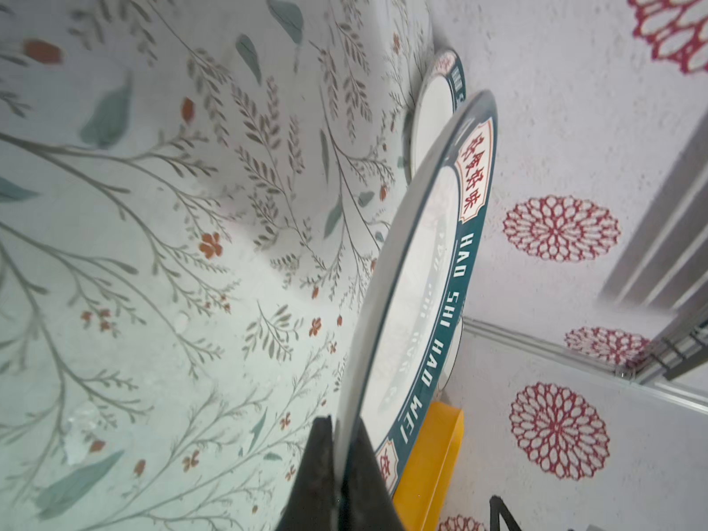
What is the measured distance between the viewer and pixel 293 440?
0.271 meters

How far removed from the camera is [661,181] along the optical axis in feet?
1.351

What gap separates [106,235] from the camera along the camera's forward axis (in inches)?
4.71

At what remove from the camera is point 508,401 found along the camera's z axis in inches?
33.98

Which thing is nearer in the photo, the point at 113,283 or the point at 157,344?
the point at 113,283

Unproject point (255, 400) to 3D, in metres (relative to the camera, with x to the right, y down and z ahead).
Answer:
(-0.074, 0.094, 0.217)

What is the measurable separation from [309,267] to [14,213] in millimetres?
165

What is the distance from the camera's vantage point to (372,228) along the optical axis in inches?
12.33

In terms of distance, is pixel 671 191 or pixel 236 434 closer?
pixel 236 434

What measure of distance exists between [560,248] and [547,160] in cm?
19.9

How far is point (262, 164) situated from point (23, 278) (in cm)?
11.9

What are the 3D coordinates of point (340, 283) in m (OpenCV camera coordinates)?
(-0.014, 0.017, 0.284)

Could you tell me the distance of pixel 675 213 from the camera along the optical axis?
437 millimetres

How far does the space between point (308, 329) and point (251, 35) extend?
0.643 ft

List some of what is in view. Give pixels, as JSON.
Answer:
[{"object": "teal-rimmed plate", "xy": [416, 276]}]

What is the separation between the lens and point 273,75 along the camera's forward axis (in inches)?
6.82

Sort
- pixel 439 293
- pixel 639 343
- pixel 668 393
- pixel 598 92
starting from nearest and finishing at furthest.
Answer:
pixel 439 293 → pixel 598 92 → pixel 639 343 → pixel 668 393

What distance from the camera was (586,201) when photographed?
0.483m
